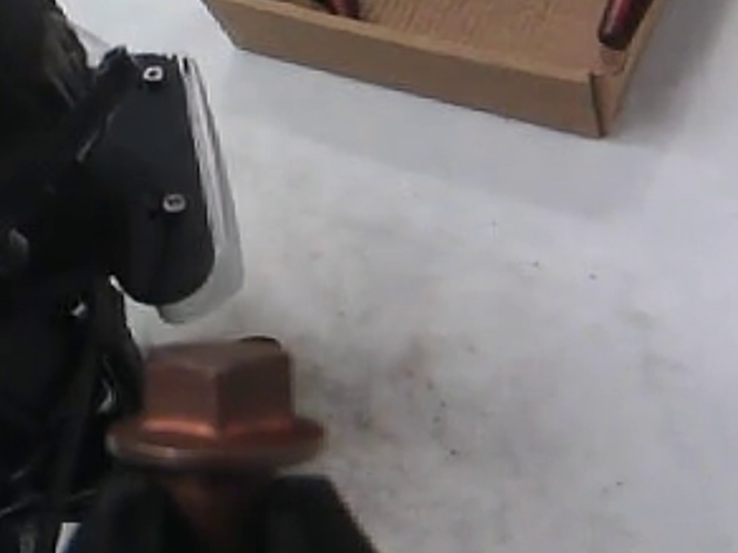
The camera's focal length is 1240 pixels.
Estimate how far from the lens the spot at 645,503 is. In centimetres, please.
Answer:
38.1 cm.
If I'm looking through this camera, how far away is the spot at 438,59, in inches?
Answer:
16.6 in.
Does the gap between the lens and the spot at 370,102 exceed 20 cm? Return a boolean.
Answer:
True
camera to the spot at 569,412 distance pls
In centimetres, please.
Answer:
39.7 cm.
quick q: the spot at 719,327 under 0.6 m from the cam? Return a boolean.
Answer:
True
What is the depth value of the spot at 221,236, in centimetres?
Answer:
28.2 cm.
